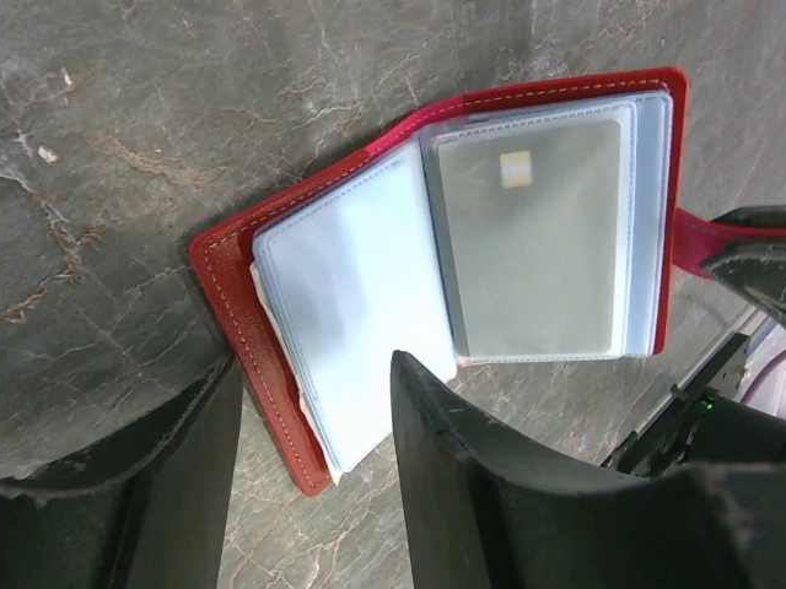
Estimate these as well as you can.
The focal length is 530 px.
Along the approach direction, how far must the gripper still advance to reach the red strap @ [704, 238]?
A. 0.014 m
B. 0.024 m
B
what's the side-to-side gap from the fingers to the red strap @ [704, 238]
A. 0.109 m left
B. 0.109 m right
B
